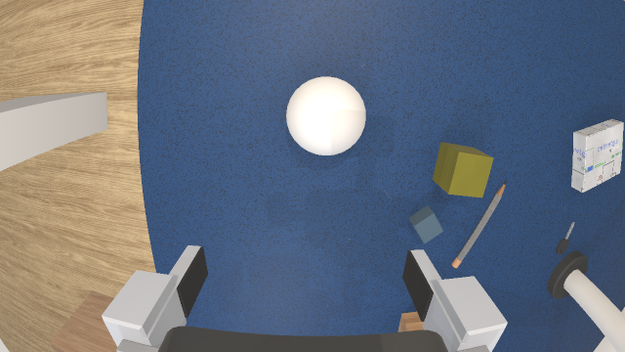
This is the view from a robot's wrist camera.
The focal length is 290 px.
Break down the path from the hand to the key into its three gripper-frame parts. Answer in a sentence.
Getting the fingertips onto the key requires moving 39.9 cm to the right, 12.3 cm down and 16.5 cm forward.
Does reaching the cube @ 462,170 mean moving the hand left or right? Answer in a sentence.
In this image, the cube @ 462,170 sits on the gripper's right.
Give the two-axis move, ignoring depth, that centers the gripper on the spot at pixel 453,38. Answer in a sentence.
To line the gripper up with the spot at pixel 453,38, it should move 14.7 cm to the right and 13.2 cm up.
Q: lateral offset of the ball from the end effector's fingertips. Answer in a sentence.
For the fingers to line up with the ball, the hand should shift 1.5 cm to the right.
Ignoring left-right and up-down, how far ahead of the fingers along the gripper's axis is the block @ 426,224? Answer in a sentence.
Along the gripper's pointing direction, the block @ 426,224 lies ahead of the fingertips by 14.8 cm.
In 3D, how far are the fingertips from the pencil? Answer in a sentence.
The gap between the jaw tips and the pencil is about 27.3 cm.
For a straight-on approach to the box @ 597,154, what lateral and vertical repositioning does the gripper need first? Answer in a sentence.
Pointing the fingers straight at the box @ 597,154 calls for a shift of 38.6 cm to the right and 2.5 cm up.
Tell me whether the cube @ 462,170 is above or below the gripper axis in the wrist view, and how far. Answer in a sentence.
From the hand camera's perspective, the cube @ 462,170 is offset from the gripper centerline by 0.6 cm up.
